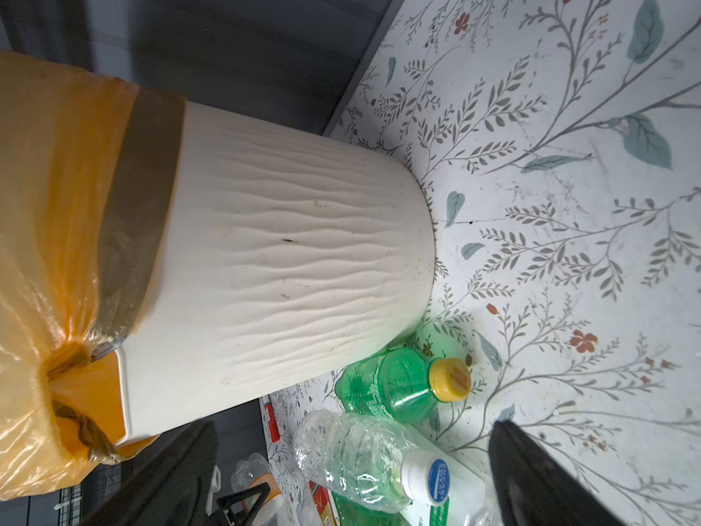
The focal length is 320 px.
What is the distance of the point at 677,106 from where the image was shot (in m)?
0.159

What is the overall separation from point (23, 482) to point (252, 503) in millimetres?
435

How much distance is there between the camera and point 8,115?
0.466 ft

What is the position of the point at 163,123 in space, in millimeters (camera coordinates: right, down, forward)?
(-109, -76, 185)

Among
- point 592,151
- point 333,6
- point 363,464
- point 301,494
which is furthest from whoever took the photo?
point 301,494

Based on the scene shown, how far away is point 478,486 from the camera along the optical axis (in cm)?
26.3

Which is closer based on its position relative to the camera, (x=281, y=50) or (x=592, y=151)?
(x=592, y=151)

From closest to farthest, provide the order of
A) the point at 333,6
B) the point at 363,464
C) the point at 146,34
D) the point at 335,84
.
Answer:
the point at 363,464, the point at 146,34, the point at 333,6, the point at 335,84

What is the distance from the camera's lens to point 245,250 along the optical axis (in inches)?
7.49

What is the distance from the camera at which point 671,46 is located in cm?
15.9

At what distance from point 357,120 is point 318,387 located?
0.386 metres

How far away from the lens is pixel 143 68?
34.9cm

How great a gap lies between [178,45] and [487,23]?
311 mm

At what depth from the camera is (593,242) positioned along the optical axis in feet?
0.633

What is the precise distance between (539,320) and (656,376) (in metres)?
0.064

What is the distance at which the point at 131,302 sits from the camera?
0.154 m

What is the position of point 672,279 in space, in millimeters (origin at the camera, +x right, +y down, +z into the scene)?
(168, 8, 164)

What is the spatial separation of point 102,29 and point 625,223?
1.512 feet

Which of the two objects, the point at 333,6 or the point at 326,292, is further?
the point at 333,6

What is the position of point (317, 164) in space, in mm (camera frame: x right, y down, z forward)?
(-25, -71, 243)

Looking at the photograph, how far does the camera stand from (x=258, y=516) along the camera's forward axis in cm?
51.8

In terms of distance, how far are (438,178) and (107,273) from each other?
0.832ft

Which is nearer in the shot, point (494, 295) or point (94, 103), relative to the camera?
point (94, 103)
